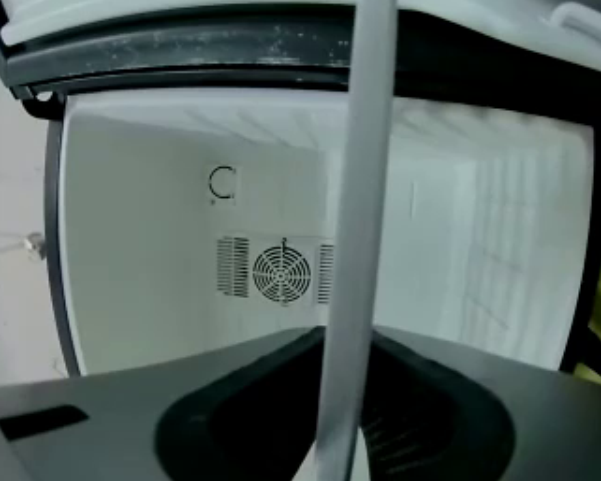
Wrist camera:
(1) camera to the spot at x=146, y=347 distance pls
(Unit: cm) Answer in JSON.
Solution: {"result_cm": 32.4}
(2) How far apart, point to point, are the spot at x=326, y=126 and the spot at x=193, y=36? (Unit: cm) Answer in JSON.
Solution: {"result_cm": 12.1}
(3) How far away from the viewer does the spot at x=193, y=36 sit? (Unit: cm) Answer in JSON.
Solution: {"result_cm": 10.4}
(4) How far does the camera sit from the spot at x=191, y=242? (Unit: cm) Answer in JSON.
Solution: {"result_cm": 39.7}
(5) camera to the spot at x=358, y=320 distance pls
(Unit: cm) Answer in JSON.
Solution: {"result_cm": 7.3}
